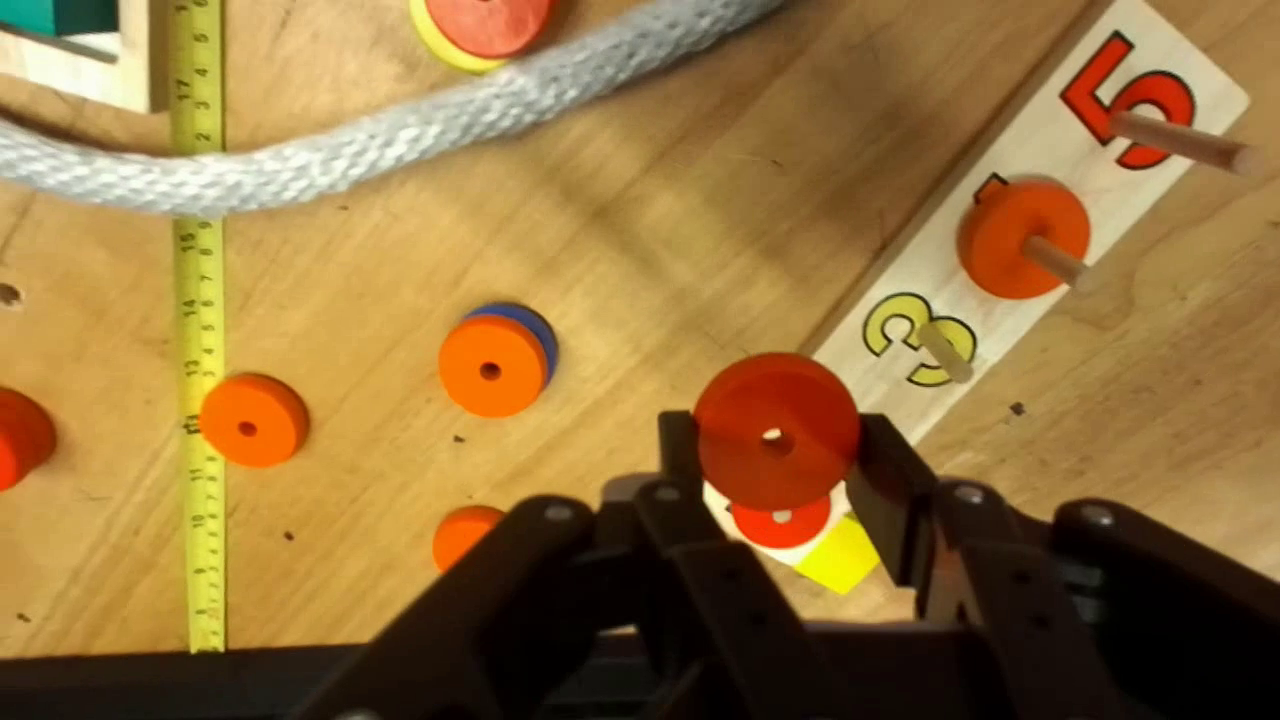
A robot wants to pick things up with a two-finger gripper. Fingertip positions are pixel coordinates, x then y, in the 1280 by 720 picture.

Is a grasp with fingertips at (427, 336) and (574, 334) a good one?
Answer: Yes

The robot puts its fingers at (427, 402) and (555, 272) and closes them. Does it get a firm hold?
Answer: Yes

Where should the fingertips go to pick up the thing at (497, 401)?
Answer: [[424, 316], [578, 385]]

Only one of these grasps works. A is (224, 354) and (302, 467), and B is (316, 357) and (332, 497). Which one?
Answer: A

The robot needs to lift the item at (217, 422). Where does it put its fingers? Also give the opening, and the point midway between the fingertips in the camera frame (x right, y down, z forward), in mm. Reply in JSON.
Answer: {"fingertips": [[192, 367], [322, 463]], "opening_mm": 59, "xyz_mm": [-149, 20, 284]}

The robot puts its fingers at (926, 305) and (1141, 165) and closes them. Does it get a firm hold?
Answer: No

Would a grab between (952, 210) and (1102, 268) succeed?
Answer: Yes

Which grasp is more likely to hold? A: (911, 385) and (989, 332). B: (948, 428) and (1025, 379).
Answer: A

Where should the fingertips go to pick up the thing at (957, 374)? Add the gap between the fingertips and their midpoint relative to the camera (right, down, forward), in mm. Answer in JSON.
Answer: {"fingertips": [[905, 375], [978, 322]], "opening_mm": 29, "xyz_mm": [100, -5, 247]}

